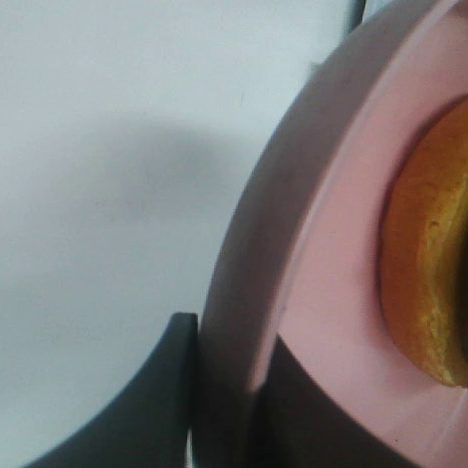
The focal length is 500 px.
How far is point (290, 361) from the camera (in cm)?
9.5
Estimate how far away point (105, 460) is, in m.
0.061
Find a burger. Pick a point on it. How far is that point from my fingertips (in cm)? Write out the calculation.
Where the fingertips would meet: pixel (218, 350), depth ≈ 12.0 cm
Burger: pixel (436, 259), depth ≈ 13.6 cm
Ahead = object depth - fingertip depth = 13.6 - 12.0 = 1.6 cm
Right of the fingertips ≈ 5.9 cm
Down from the fingertips ≈ -2.1 cm
Total distance = √(ahead² + right² + down²) = √(1.6² + 5.9² + (-2.1)²) = 6.5 cm
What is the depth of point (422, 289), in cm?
13.9
